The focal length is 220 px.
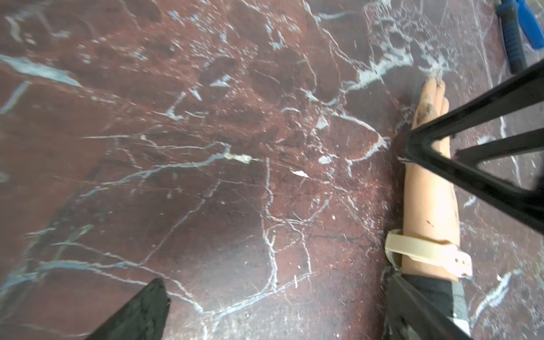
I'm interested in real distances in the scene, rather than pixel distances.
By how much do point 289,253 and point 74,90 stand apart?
177 mm

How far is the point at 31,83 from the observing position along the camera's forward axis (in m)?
0.13

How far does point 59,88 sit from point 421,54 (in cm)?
35.0

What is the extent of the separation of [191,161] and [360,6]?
0.769 feet

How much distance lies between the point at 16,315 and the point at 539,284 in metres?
0.55

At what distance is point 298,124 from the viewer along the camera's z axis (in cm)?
19.3

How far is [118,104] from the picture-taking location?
0.473 feet

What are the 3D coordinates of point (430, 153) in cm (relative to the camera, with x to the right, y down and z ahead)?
(8.9, -0.9, 12.4)

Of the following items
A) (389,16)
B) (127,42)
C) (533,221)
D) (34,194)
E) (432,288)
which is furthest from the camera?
(389,16)

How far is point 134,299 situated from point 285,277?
11.8cm

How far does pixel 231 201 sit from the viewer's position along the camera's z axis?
166mm

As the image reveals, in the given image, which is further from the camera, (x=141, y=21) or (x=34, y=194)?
(x=141, y=21)

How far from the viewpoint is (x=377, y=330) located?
20.5 cm

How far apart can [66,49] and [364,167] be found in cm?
23.9

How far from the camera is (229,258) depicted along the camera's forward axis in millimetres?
162

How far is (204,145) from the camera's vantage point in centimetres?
16.2

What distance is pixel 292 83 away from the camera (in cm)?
19.4

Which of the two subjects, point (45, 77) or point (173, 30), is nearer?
point (45, 77)

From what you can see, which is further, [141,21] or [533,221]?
[141,21]

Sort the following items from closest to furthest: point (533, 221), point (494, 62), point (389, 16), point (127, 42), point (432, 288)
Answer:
point (533, 221) < point (127, 42) < point (432, 288) < point (389, 16) < point (494, 62)

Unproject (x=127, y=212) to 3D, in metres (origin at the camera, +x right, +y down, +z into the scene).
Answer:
(-0.089, 0.024, 0.142)

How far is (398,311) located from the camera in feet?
0.29

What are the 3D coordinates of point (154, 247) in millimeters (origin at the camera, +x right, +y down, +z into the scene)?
(-75, 46, 146)
